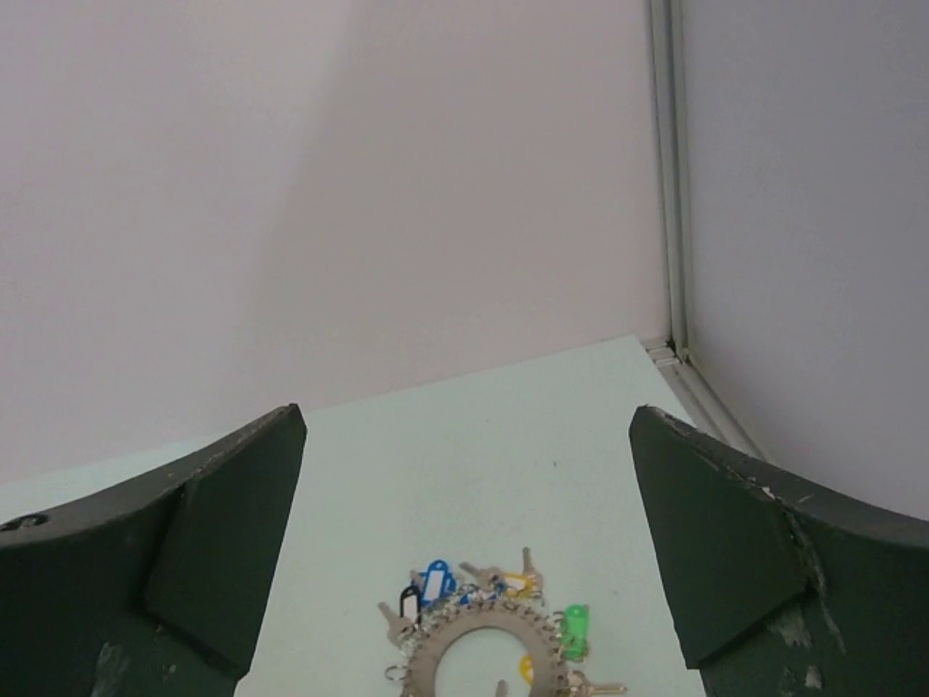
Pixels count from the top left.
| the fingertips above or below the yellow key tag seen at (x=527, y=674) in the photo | above |
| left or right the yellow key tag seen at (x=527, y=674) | right |
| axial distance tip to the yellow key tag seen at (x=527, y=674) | 0.006 m |
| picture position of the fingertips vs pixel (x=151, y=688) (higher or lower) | higher |
